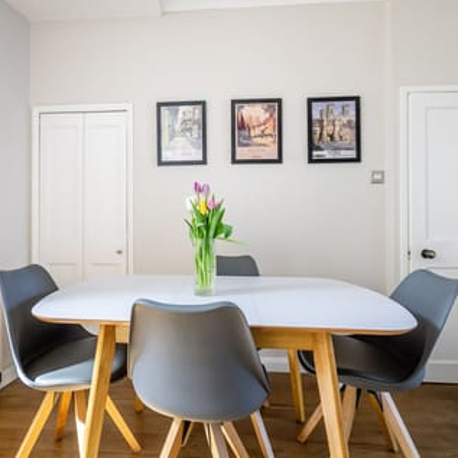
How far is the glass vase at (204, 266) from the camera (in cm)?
165.9
